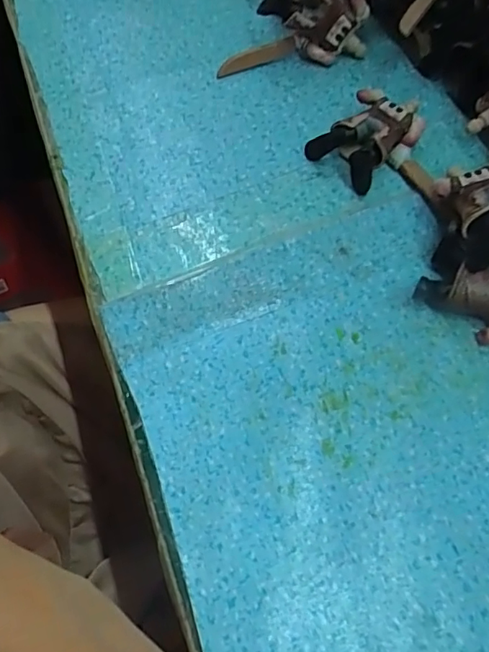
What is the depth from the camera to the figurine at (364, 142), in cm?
25.7
